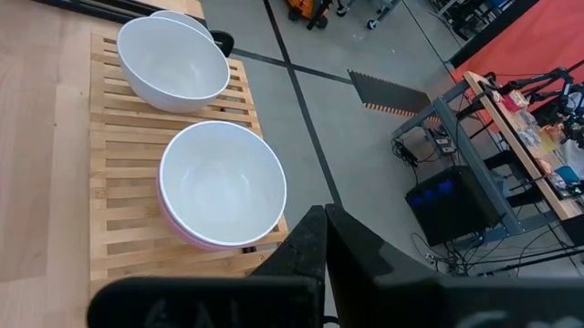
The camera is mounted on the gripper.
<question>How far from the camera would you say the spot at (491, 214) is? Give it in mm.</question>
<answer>1956 millimetres</answer>
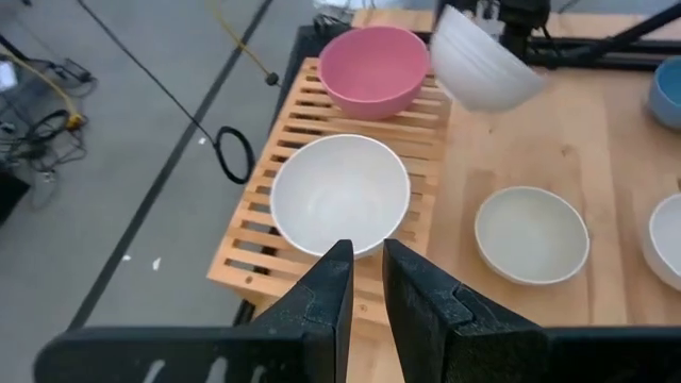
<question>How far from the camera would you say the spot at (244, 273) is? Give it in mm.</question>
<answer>416 millimetres</answer>
